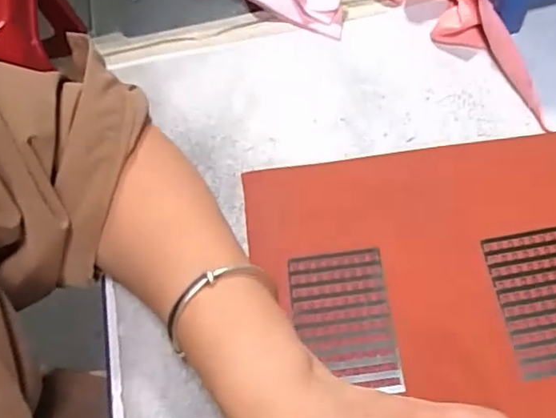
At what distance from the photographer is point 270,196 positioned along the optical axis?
38.6cm

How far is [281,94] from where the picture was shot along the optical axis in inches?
16.58

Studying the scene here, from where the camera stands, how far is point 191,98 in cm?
43.1

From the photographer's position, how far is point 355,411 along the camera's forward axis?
26.1 centimetres

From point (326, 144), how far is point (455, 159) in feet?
0.29

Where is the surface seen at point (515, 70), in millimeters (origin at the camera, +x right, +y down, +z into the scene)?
(167, -98, 387)

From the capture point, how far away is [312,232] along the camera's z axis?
0.36 meters

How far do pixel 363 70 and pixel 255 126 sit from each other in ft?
0.30

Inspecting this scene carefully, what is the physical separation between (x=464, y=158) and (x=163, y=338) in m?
0.22

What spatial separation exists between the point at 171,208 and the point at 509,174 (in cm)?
21.0

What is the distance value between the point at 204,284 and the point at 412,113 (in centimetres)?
20.4

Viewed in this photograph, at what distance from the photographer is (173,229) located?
0.33 metres

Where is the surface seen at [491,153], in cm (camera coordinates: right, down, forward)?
(14.3, -3.7, 37.0)

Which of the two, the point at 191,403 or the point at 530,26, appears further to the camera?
the point at 530,26

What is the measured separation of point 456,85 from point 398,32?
0.225 ft

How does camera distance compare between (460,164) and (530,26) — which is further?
(530,26)

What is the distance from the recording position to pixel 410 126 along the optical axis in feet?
1.30

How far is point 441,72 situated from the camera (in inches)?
16.38

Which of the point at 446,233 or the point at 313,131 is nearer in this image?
the point at 446,233

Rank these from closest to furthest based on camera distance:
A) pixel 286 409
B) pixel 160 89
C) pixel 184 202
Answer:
1. pixel 286 409
2. pixel 184 202
3. pixel 160 89

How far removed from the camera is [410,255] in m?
0.34

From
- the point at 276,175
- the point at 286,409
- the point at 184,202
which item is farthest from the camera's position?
the point at 276,175

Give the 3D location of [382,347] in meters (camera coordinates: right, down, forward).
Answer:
(0.060, 0.078, 0.324)
